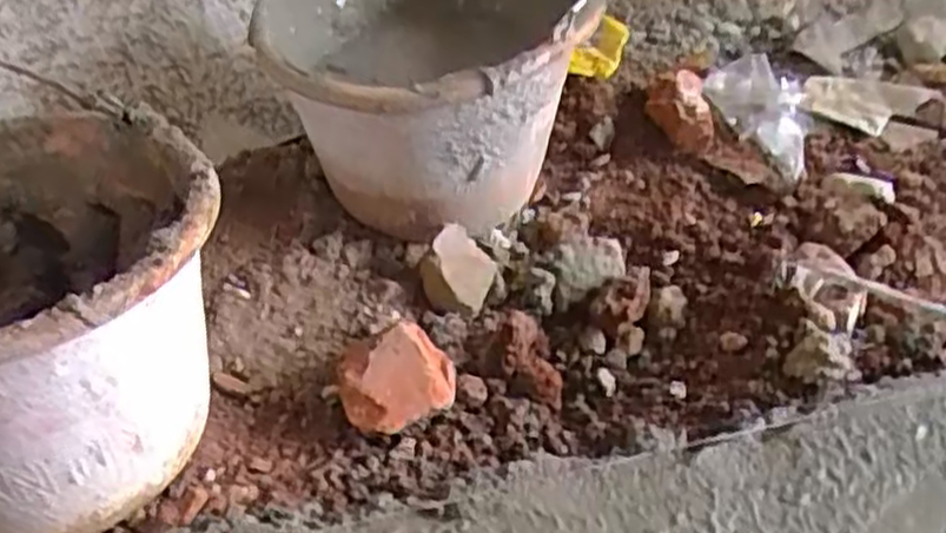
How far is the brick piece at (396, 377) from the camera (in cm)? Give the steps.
Opposite edges: (344, 412), (452, 361)
Real span ≈ 8.6 cm
Span in pixels = √((452 - 344)² + (412 - 361)²) = 119 px
Focal length ≈ 910 px
Distance from the camera = focal length × real span / span in pixels = 910 × 8.6 / 119 = 65.8 cm
